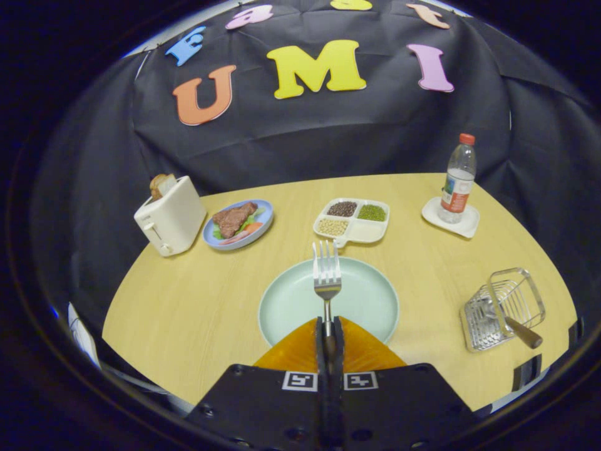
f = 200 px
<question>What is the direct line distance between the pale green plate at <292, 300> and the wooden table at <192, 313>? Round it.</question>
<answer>around 20 cm</answer>
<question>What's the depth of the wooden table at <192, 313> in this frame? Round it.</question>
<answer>around 31 cm</answer>
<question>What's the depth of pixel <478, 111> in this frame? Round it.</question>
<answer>around 46 cm</answer>
